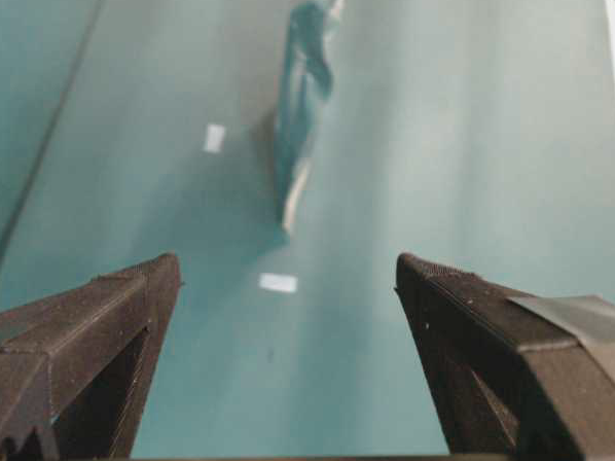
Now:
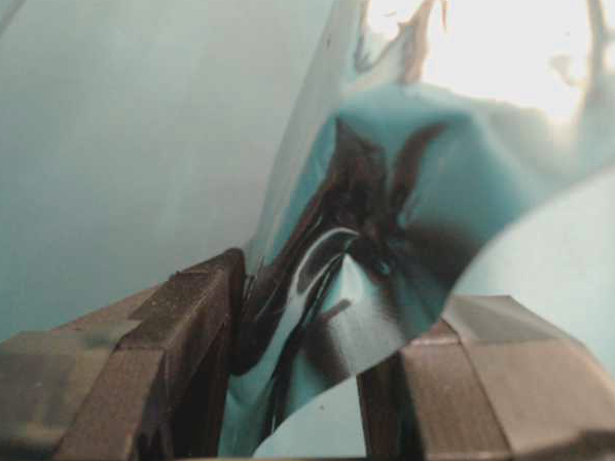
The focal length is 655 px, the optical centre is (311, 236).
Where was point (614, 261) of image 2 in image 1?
[465, 145]
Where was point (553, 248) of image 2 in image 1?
[433, 139]
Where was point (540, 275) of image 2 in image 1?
[425, 151]
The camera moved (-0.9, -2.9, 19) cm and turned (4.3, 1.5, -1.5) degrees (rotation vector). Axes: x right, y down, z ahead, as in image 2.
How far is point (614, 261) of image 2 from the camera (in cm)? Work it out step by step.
Same point in image 1: (465, 145)
Lens distortion: small
With the camera's turn undone = (465, 145) rotated by (-4.3, -1.5, 1.5) degrees = (448, 199)
Disparity in x = 448 - 614 = -166 px
Pixels from centre = 448 - 311 = 137 px
Depth = (focal length * move right - pixels from centre * move ahead) / disparity = (655 * (-0.9) - 137 * 19) / (-166) = (-589.5 - 2603) / (-166) = -3192.5 / (-166) = 19.2 cm
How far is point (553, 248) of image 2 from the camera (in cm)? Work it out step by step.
Same point in image 1: (433, 139)
Lens distortion: small
With the camera's turn undone = (433, 139) rotated by (-4.3, -1.5, 1.5) degrees = (416, 192)
Disparity in x = 416 - 553 = -137 px
Pixels from centre = 416 - 311 = 105 px
Depth = (focal length * move right - pixels from centre * move ahead) / disparity = (655 * (-0.9) - 105 * 19) / (-137) = (-589.5 - 1995) / (-137) = -2584.5 / (-137) = 18.9 cm
